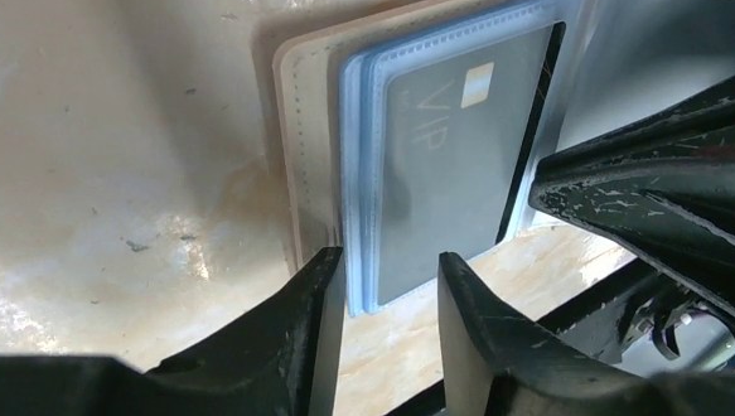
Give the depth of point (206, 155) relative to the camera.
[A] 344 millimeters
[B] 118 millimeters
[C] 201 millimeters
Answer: [B]
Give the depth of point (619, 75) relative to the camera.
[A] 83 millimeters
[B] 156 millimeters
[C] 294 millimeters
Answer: [B]
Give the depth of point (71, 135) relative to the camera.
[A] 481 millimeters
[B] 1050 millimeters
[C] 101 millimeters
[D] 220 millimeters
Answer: [C]
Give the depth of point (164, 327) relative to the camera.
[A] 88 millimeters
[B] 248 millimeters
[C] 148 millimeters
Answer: [C]
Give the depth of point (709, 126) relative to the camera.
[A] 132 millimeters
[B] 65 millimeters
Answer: [A]
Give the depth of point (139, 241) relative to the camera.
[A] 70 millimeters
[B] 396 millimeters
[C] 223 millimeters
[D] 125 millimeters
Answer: [D]
